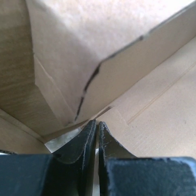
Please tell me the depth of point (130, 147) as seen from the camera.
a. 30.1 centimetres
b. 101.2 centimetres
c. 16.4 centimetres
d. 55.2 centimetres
c
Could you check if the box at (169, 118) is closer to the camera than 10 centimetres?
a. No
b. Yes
a
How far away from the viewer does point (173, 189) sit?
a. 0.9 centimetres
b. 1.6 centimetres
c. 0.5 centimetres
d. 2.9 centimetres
d
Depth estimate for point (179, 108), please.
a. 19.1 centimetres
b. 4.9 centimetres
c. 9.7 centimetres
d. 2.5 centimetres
a
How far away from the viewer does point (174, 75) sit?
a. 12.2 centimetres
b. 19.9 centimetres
b
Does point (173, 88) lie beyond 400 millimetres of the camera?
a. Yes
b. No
b
